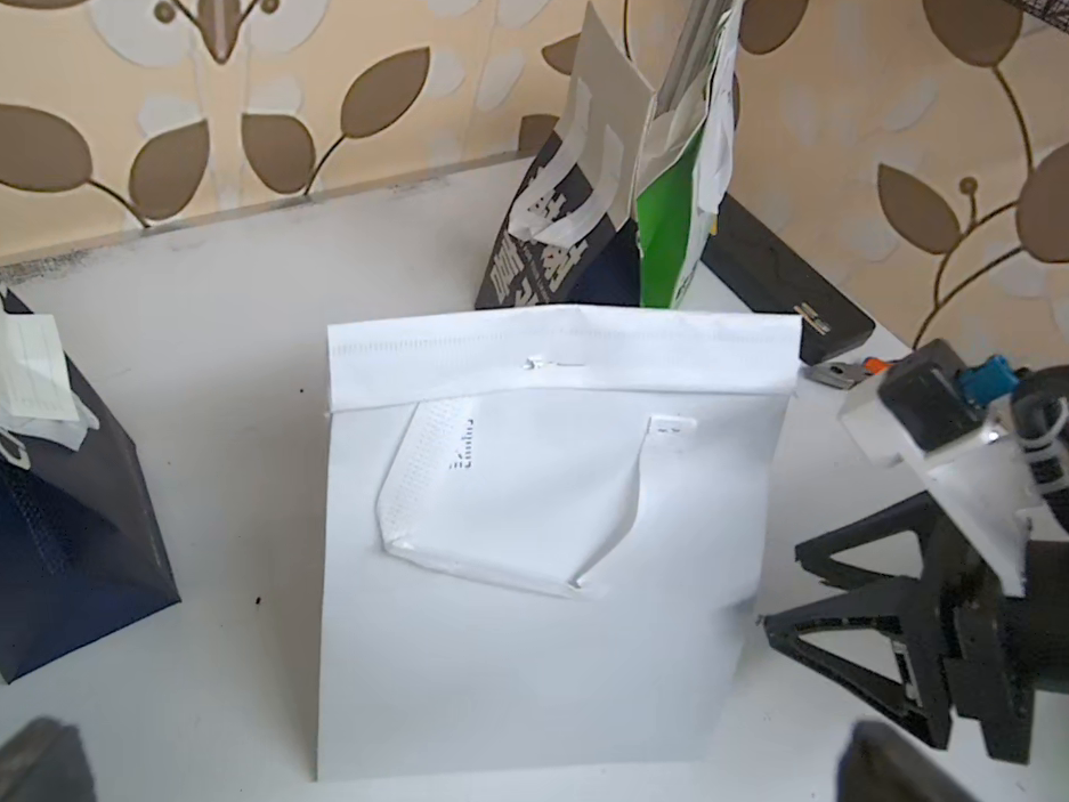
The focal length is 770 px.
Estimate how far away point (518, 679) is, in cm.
40.2
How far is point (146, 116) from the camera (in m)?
0.66
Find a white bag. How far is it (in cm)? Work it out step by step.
Position in the image: (551, 446)
Endpoints: (326, 538), (762, 550)
Size in the image = sqrt((762 - 326)^2 + (550 - 538)^2) = 436 px
Actual size ≈ 22.3 cm
Distance from the camera = focal length * actual size / size in the image = 770 * 22.3 / 436 = 39.4 cm
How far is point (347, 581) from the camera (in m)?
0.36
